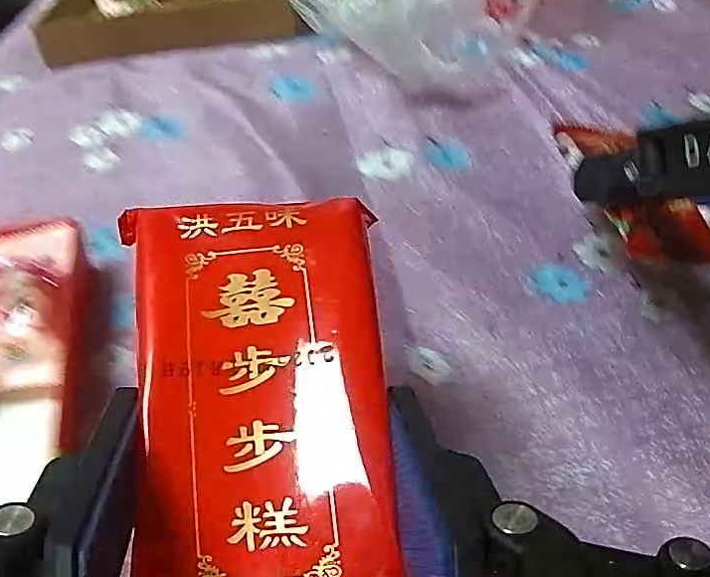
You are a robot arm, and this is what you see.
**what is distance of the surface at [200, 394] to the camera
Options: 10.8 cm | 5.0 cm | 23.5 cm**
10.8 cm

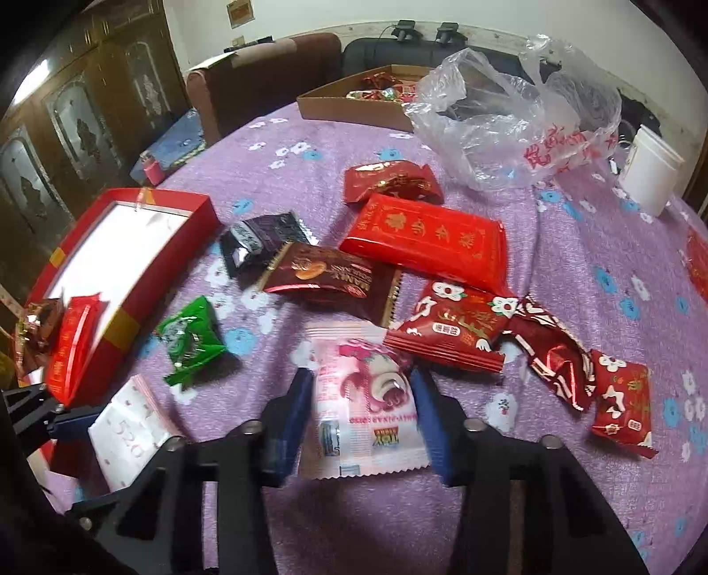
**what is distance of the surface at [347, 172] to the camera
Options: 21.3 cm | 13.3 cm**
21.3 cm

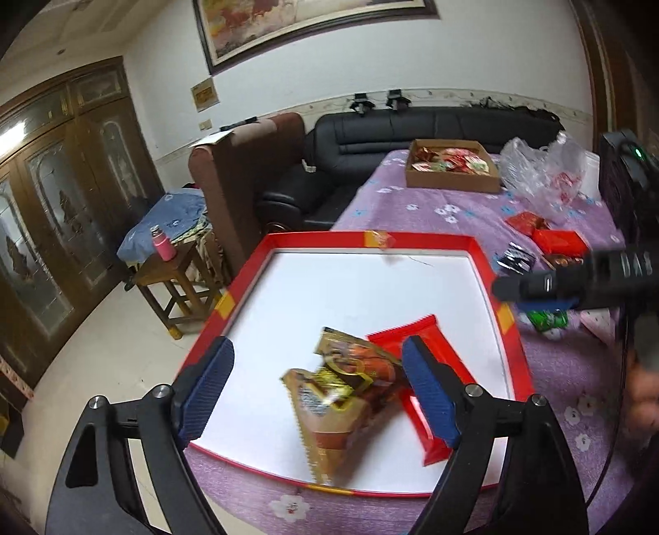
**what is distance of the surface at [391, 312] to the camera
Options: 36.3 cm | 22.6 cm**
22.6 cm

